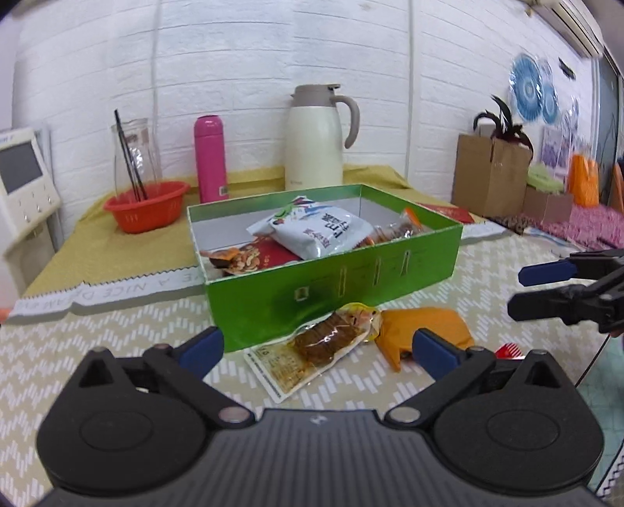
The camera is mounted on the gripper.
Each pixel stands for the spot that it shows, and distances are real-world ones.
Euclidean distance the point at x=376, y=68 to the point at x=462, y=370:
0.790 meters.
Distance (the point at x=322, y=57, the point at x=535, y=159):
1.103 meters.
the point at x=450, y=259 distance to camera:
0.318 meters.
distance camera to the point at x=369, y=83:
0.659 meters.
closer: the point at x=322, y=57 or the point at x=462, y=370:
The point at x=462, y=370.
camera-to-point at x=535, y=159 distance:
1.035 meters.
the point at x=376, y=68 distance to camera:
0.644 meters.
